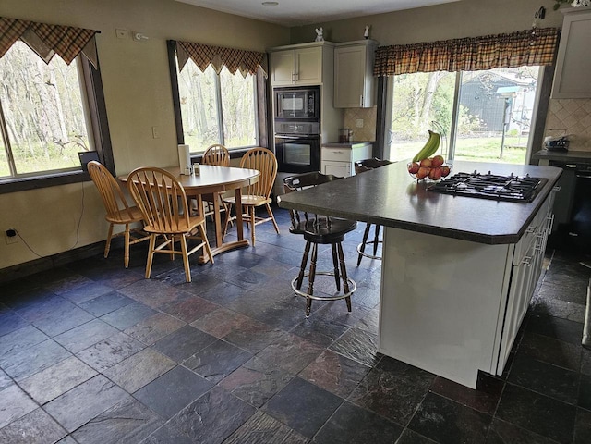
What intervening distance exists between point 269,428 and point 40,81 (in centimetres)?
332

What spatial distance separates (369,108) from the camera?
5051 millimetres

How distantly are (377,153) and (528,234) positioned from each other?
11.3 ft

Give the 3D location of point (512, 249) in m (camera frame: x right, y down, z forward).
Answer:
(0.88, 0.11, 1.59)

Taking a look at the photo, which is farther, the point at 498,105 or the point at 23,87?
the point at 498,105

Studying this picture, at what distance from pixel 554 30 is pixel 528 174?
2080 millimetres

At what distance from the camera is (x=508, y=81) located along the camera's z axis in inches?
163

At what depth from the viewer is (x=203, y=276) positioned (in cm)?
318

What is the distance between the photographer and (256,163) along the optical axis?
4.30 m

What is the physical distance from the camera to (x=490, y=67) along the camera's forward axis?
4.06 m

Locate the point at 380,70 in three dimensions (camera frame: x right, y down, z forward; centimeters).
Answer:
(104, -184, 476)

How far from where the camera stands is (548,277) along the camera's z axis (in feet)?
9.98

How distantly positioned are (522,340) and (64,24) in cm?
409

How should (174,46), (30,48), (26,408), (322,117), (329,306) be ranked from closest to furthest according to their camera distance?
1. (26,408)
2. (329,306)
3. (30,48)
4. (174,46)
5. (322,117)

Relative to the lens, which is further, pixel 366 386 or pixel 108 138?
pixel 108 138

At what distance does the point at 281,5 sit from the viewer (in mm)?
4242

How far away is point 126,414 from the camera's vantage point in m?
1.73

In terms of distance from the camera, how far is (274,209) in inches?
212

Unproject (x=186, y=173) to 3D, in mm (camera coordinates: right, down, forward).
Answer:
(-1012, -448, 3611)

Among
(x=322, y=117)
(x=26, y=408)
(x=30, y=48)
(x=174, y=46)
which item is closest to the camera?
(x=26, y=408)

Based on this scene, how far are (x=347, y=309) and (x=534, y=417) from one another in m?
1.15

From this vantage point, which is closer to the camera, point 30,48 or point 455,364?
point 455,364

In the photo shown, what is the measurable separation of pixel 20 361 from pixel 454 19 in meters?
4.84
